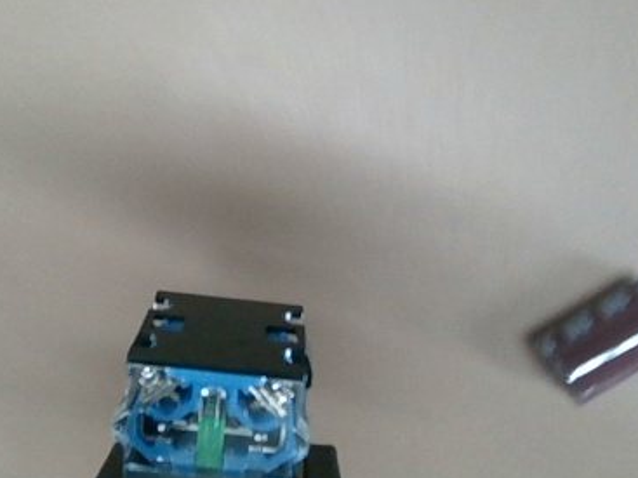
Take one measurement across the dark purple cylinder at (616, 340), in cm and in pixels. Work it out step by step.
Actual span ≈ 3.3 cm
Opposite edges: (589, 296), (635, 371)
Span in the image = √((635 − 589)² + (371 − 296)²) = 88 px
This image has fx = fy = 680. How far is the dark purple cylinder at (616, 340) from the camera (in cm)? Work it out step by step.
Depth = focal length × actual span ÷ span in the image = 680 × 3.3 ÷ 88 = 25.5 cm
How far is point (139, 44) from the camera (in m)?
0.26
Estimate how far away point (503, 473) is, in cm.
28.5
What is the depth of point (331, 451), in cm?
15.2
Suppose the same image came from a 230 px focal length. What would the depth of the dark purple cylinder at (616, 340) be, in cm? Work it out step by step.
Depth = focal length × actual span ÷ span in the image = 230 × 3.3 ÷ 88 = 8.6 cm
